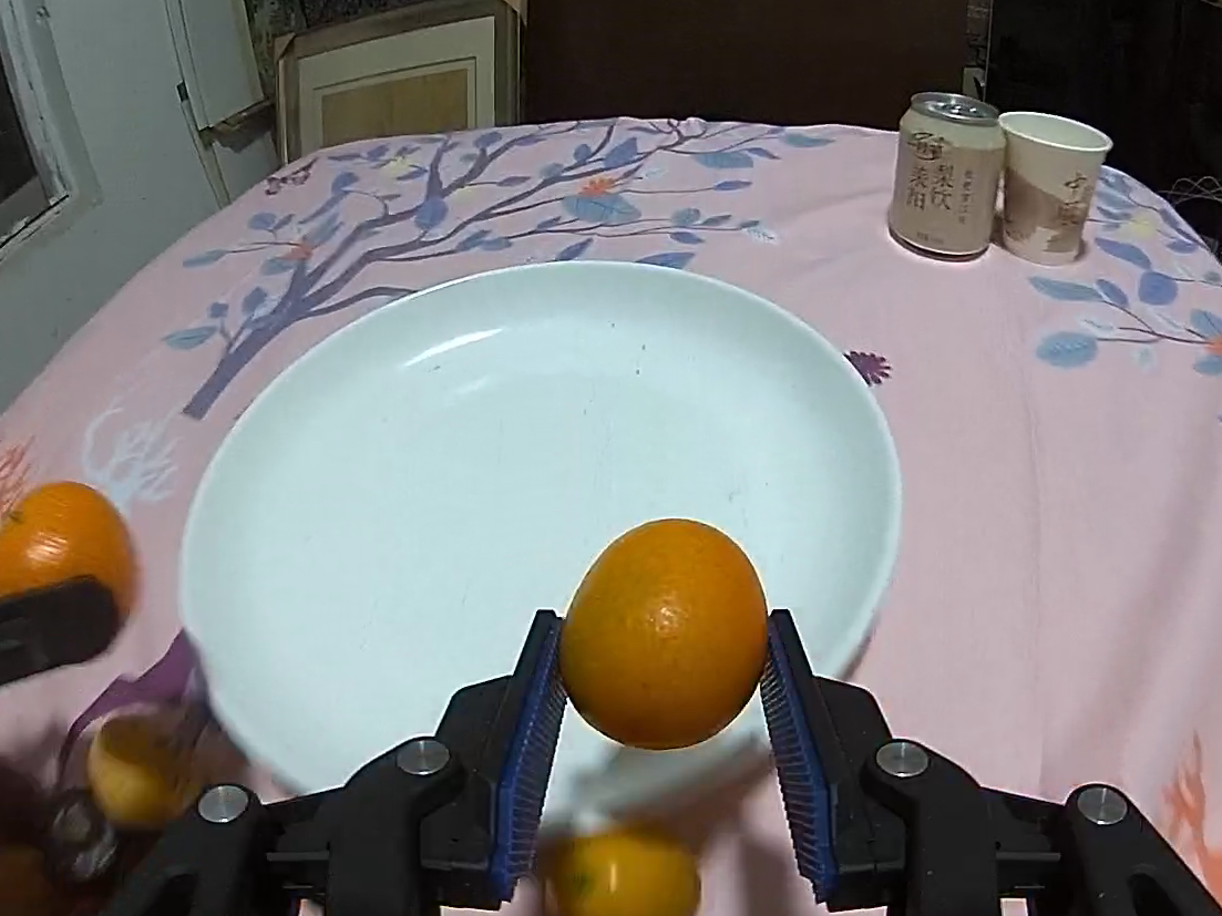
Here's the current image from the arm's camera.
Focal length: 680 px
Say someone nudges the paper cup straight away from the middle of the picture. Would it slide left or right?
Right
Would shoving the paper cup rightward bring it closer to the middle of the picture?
No
